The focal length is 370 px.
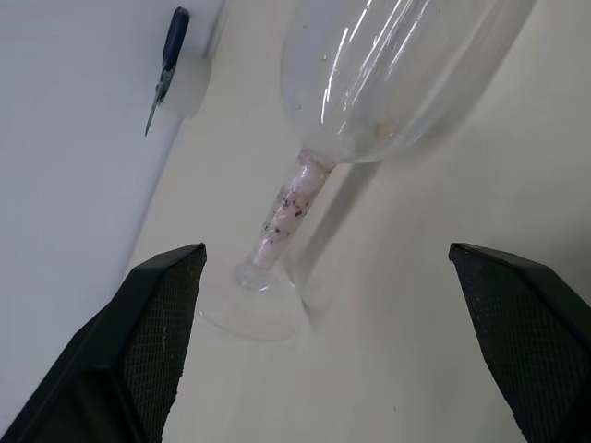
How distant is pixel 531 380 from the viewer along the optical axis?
0.229 feet

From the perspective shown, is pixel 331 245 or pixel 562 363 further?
pixel 331 245

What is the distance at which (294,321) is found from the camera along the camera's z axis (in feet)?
0.662

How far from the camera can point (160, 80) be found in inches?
18.92

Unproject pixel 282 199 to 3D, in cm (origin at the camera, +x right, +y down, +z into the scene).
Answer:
(-0.5, -0.9, 15.6)

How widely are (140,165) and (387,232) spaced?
0.489m

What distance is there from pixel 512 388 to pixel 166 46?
1.617ft

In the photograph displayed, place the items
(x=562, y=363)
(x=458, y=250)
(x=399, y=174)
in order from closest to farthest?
(x=562, y=363) → (x=458, y=250) → (x=399, y=174)

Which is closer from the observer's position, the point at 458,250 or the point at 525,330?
the point at 525,330

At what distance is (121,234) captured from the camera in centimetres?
59.3

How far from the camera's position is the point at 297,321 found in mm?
200

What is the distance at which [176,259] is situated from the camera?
82mm

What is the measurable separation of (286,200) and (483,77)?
86 millimetres

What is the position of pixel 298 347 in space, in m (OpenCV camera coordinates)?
(0.002, 0.067, 0.195)

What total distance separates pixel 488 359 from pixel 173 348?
0.071m

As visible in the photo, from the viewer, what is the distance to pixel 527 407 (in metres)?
0.071

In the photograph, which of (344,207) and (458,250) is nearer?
(458,250)

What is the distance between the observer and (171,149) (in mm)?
546

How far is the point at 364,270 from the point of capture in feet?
0.544

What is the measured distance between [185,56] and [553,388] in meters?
0.478

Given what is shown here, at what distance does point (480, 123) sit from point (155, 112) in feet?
1.596

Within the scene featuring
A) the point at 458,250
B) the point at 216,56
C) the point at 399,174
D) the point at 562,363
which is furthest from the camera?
the point at 216,56

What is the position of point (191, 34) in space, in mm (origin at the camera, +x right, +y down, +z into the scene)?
(-131, -238, 459)
